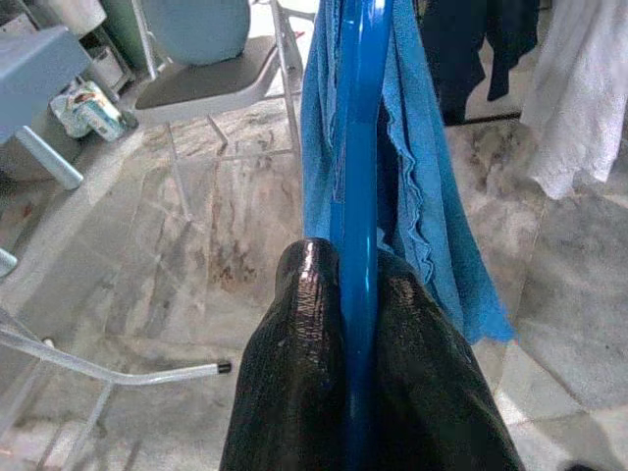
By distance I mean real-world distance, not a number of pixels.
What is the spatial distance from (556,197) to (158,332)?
3.403ft

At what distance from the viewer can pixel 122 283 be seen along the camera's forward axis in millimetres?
1173

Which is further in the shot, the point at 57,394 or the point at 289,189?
the point at 289,189

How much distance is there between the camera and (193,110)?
96.3cm

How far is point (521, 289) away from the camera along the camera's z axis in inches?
34.72

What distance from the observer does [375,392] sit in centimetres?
6.3

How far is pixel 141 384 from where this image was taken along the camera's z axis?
0.844 metres

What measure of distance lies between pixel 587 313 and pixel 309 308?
0.952 m

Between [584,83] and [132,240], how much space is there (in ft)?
4.128

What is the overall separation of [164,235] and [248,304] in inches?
17.11

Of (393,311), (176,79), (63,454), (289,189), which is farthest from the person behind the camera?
(289,189)

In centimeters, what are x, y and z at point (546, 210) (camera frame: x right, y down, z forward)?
(58.3, -6.1, 100.2)

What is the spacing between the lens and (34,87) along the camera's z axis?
402mm

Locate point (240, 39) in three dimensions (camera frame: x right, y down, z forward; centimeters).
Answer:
(-20.2, -52.2, 106.2)

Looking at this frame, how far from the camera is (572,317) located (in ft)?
2.691

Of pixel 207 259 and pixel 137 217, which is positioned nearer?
pixel 207 259

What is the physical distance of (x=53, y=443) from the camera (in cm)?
90.3

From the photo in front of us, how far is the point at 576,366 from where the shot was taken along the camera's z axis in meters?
0.759

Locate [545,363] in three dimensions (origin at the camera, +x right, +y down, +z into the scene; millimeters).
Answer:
(449, 254, 774)

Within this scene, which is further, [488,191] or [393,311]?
[488,191]

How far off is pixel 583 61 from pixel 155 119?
0.928 metres

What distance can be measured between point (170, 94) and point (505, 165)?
0.934m

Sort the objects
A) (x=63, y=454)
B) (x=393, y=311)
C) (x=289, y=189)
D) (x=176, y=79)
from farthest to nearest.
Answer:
(x=289, y=189)
(x=176, y=79)
(x=63, y=454)
(x=393, y=311)
